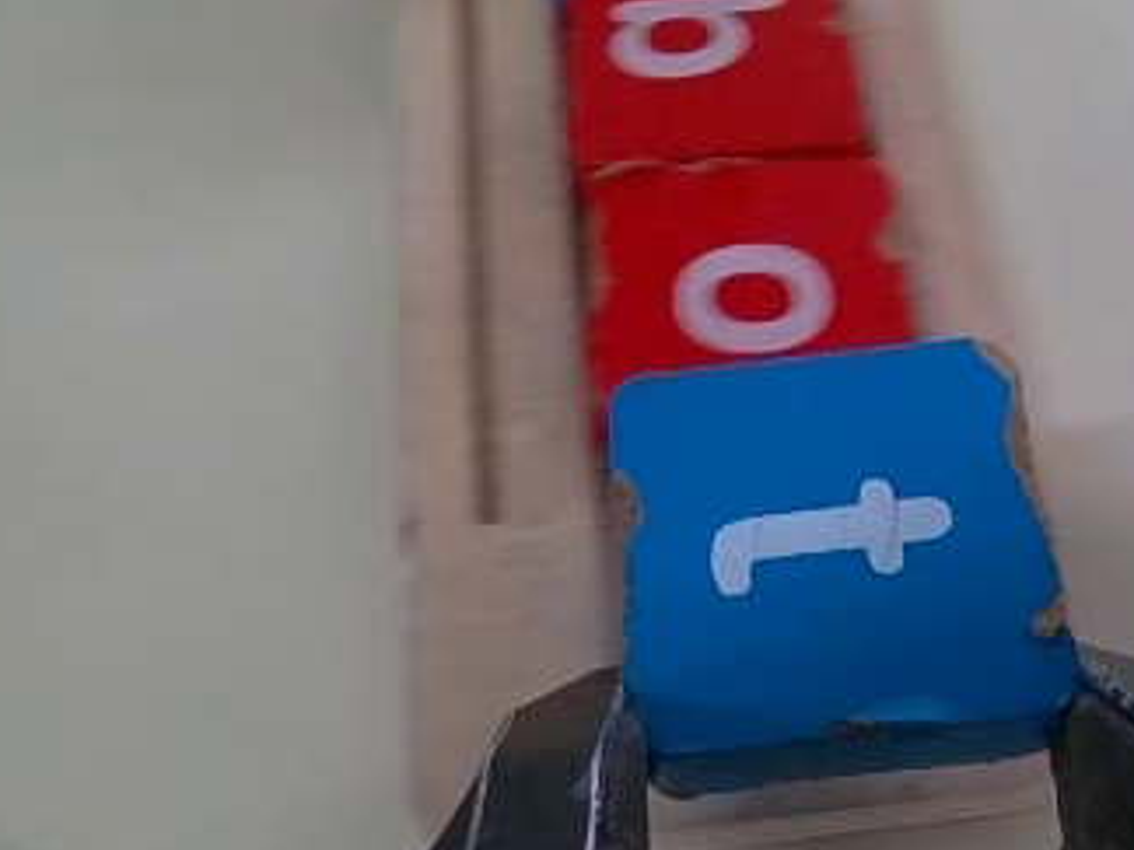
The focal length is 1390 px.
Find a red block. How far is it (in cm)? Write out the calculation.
Location: (691, 57)
Opposite edges: (569, 72), (852, 50)
Size in the image = √((852 - 569)² + (72 - 50)²) = 284 px
Physical size ≈ 3.0 cm
Depth = focal length × physical size / size in the image = 1390 × 3.0 / 284 = 14.7 cm
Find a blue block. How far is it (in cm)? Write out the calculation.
Location: (841, 557)
Opposite edges: (631, 589), (1048, 540)
Size in the image = √((1048 - 631)² + (589 - 540)²) = 420 px
Physical size ≈ 2.9 cm
Depth = focal length × physical size / size in the image = 1390 × 2.9 / 420 = 9.6 cm
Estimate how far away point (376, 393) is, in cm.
13.9
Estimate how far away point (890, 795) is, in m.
0.12
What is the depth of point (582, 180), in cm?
14.2
